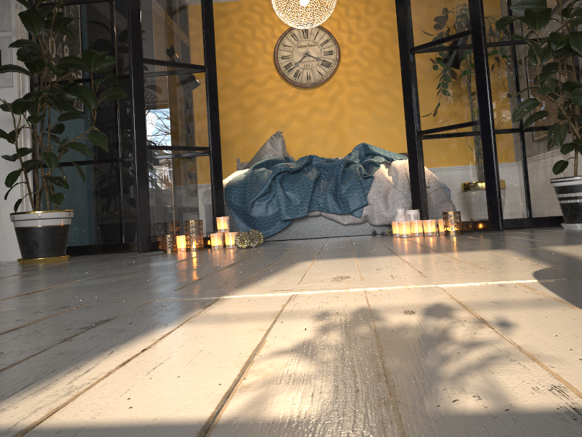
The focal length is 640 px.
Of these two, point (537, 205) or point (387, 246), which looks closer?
point (387, 246)

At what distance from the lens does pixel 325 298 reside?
1292 millimetres

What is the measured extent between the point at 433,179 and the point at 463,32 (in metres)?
0.94

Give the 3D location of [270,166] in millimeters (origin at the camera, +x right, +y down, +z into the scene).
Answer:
(-166, -421, 5117)

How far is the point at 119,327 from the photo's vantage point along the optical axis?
1093mm

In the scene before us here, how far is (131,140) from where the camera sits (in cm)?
436

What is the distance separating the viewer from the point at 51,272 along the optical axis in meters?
2.71

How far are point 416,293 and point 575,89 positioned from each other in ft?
8.93

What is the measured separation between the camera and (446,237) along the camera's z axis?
3587 millimetres

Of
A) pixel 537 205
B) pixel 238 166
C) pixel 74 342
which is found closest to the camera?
pixel 74 342

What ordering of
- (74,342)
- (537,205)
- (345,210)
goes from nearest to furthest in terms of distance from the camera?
(74,342), (537,205), (345,210)

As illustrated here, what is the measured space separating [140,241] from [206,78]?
1.20 meters

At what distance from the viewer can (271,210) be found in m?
4.67

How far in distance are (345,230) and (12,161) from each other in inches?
91.6

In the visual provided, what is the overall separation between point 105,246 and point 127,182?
1.53ft

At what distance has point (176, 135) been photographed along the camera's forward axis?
4090mm

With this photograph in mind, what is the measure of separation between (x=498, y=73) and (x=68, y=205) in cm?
304

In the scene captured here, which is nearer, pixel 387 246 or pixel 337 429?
pixel 337 429

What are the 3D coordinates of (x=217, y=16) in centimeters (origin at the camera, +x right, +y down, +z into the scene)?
(-82, -226, 699)

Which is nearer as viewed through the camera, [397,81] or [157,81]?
[157,81]

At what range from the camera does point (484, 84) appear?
3.74m

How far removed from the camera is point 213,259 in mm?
2869

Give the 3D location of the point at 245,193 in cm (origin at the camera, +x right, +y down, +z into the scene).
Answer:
(-34, -18, 469)
